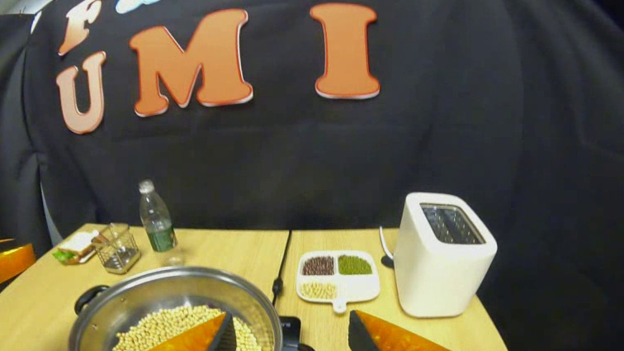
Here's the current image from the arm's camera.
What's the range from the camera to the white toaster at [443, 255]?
About 32.8 centimeters from the camera.

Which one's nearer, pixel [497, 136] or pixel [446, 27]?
Closer: pixel [446, 27]

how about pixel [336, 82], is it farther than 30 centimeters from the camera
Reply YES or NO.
YES

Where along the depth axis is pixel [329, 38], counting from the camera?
I'd say 51.5 centimeters.

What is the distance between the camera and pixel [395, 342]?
Roughly 10.0 centimeters.

